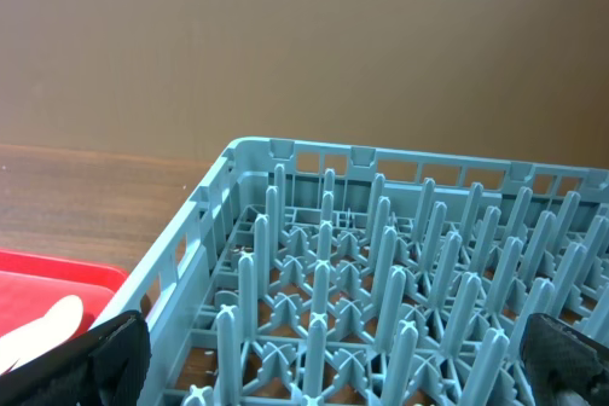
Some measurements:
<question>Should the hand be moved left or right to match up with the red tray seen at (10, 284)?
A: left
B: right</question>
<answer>A</answer>
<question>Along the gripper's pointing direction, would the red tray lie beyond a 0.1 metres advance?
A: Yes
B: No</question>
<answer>A</answer>
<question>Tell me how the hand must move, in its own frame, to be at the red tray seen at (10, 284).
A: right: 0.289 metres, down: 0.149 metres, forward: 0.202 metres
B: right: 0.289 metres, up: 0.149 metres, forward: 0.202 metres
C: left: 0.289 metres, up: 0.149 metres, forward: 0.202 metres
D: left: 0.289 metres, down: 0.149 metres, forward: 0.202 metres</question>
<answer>D</answer>
